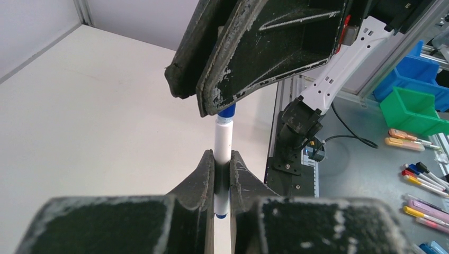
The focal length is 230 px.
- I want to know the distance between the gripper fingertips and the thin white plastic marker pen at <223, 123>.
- About 4.3 cm from the thin white plastic marker pen at <223, 123>.
